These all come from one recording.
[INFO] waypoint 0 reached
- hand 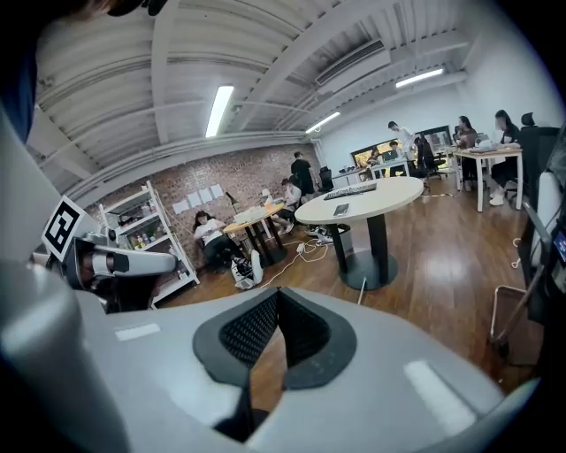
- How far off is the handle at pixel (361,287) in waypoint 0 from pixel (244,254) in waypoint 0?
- 211.9 cm
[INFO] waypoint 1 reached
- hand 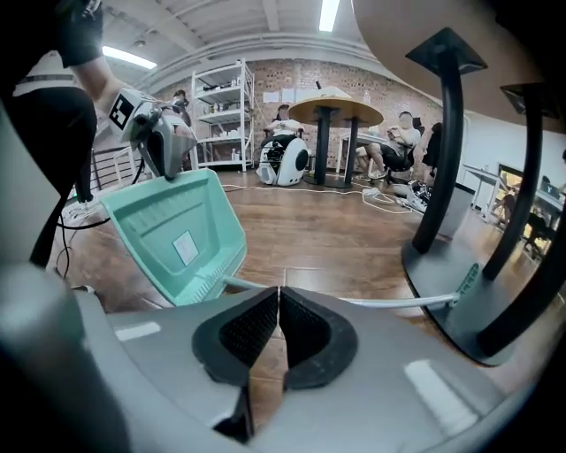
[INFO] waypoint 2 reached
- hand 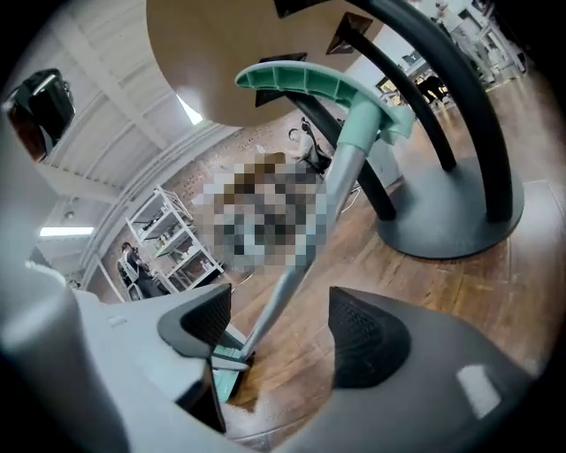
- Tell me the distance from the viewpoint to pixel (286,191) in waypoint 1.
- 93.3 cm
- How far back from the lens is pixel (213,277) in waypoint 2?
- 217.0 cm
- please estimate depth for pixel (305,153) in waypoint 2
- 168.1 cm
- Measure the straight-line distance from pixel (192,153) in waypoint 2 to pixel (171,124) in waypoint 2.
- 76.0 cm
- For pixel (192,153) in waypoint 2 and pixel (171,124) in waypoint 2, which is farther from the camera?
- pixel (192,153) in waypoint 2
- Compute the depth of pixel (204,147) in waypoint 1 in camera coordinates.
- 232.9 cm
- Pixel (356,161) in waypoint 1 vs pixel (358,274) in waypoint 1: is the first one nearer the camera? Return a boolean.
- false
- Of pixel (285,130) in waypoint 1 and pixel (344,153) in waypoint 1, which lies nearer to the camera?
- pixel (285,130) in waypoint 1
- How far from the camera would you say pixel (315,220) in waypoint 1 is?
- 54.5 cm
